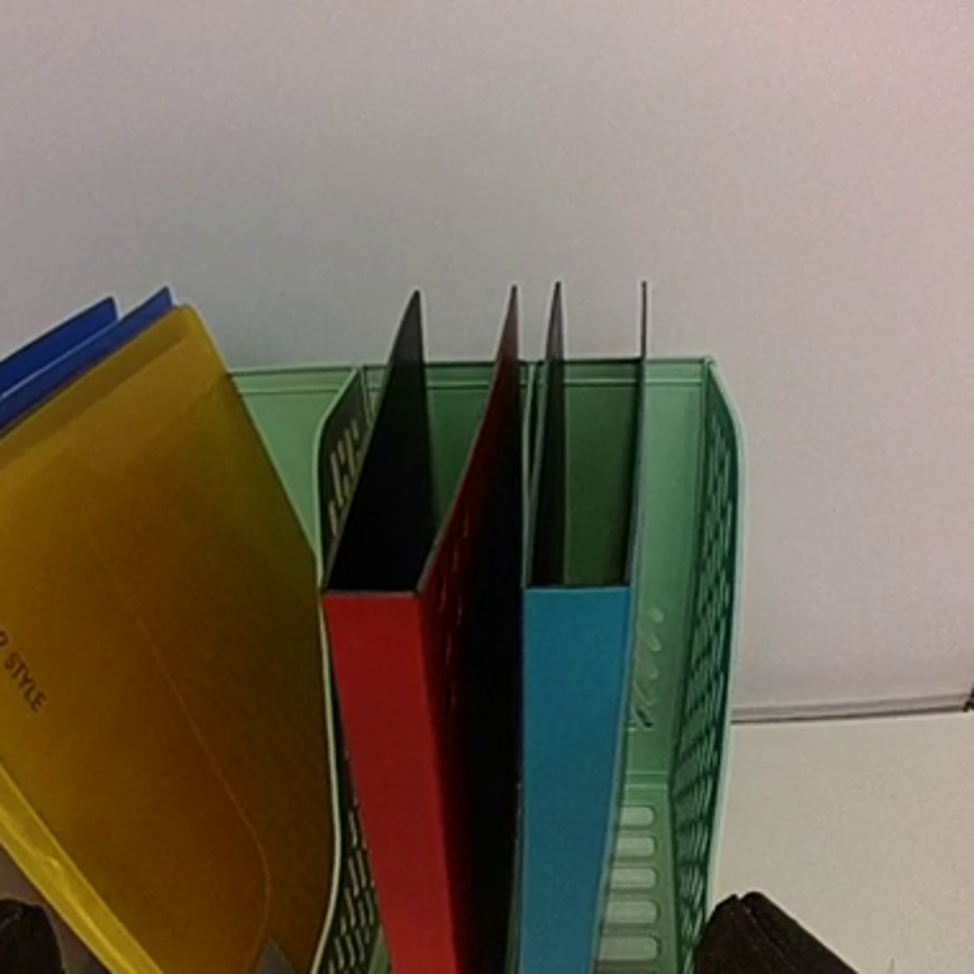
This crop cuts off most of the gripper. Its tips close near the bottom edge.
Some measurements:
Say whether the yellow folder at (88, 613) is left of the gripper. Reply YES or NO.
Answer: YES
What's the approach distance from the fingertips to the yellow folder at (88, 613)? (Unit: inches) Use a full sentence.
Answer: Ignoring sideways offset, the yellow folder at (88, 613) is ahead of the fingertips along the tool axis by 7.0 inches.
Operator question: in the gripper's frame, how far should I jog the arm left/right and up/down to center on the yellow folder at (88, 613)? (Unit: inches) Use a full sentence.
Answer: The alignment correction needed for the yellow folder at (88, 613) in the gripper's own frame is 3.8 inches to the left and 2.7 inches down.
